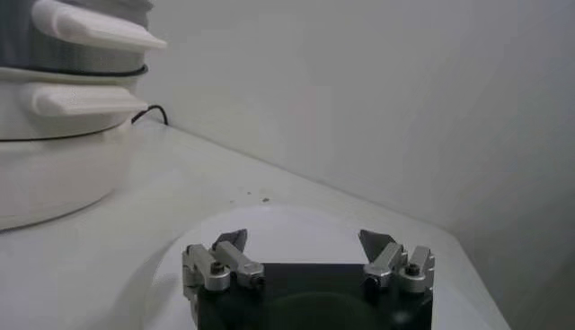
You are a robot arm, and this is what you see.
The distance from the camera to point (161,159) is 48.4 cm.
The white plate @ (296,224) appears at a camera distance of 39.1 cm.
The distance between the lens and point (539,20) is 42.1 cm.
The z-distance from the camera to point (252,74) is 56.1 cm.
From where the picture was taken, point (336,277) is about 15.2 cm away.
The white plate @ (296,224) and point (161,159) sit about 25.7 cm from each other.
